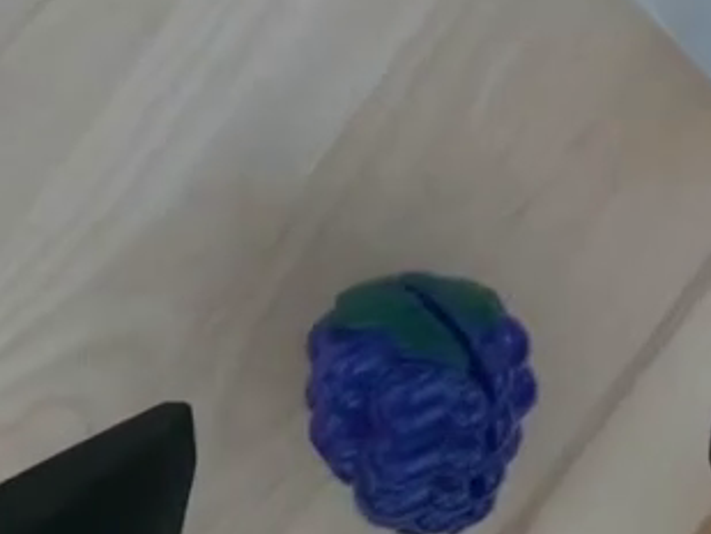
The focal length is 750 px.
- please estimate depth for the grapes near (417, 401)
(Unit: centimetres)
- It's about 14.1 cm away.
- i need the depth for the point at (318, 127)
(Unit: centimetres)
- I'd say 17.8 cm.
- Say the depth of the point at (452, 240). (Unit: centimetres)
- I'd estimate 18.4 cm.
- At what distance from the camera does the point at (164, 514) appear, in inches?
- Estimated at 3.8 in.
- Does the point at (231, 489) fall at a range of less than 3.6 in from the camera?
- no
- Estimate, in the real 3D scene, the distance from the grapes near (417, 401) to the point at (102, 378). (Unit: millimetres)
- Looks like 82 mm.
